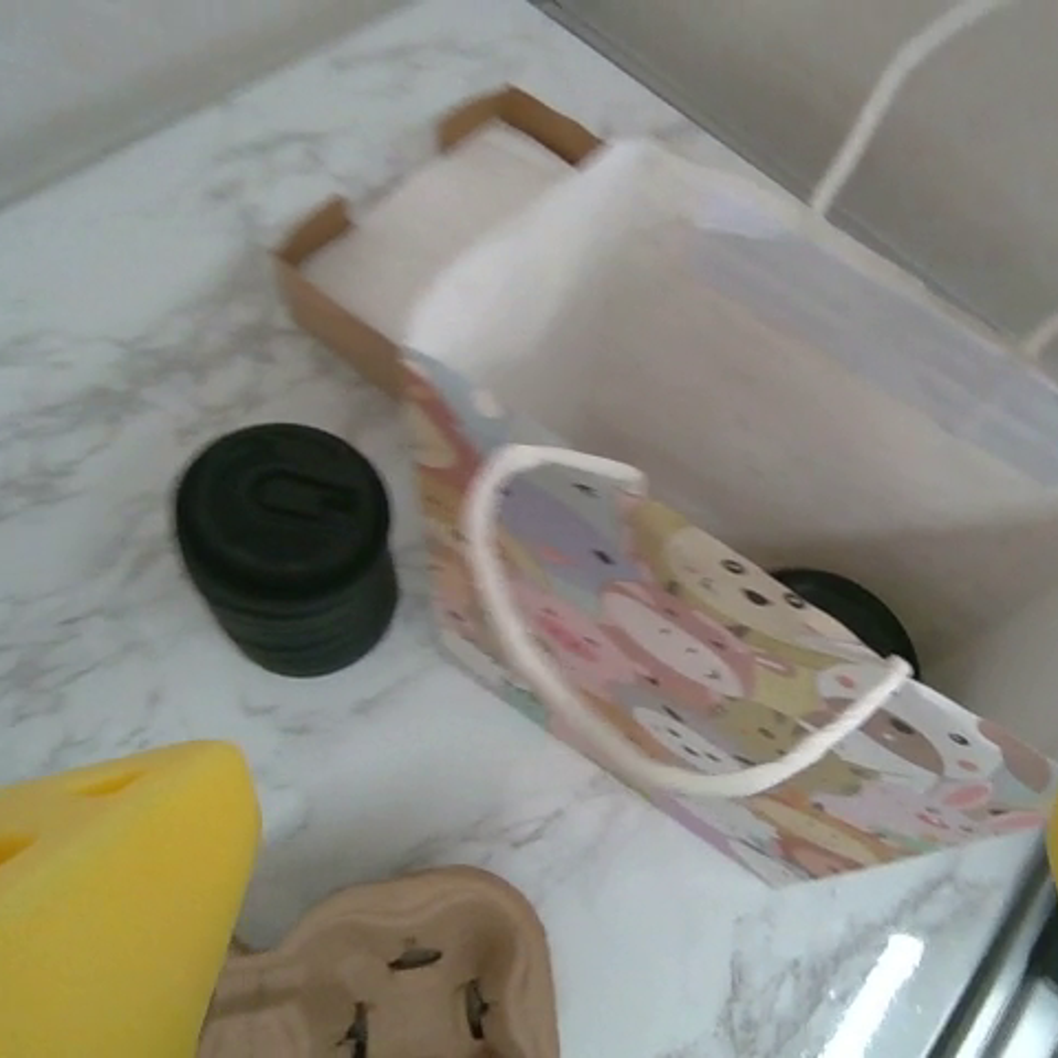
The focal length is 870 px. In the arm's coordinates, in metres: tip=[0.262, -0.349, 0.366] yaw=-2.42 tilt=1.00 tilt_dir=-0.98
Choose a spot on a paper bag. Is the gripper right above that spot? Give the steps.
Paper bag: at (827, 419)
Spot straight below the gripper: (524, 912)
Offset right in the image ≈ 0.095 m
Offset up in the image ≈ 0.165 m
Image right, in the arm's axes = (cos(yaw), sin(yaw)) = (cos(-2.42), sin(-2.42)) = (-0.751, -0.661)
Image up, in the arm's axes = (-sin(yaw), cos(yaw)) = (0.661, -0.751)
Move = offset right × image right + offset up × image up = 0.095 × (-0.751, -0.661) + 0.165 × (0.661, -0.751) = (0.038, -0.187) m
Target = tip + move = (0.262, -0.349) + (0.038, -0.187) = (0.300, -0.536) m
Length of the move = √(0.038² + (-0.187)²) = 0.191 m
Lined up (within 0.02 m)? 0.191 ≥ 0.02, so no
